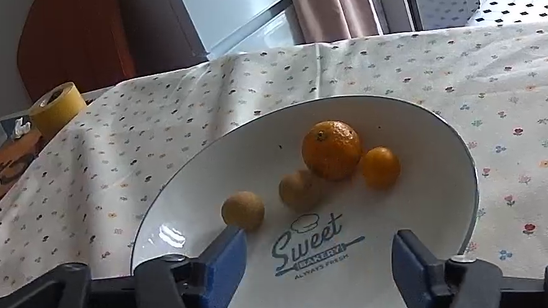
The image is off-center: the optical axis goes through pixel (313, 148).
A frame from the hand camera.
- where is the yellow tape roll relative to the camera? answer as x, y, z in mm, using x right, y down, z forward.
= (-338, -28, 544)
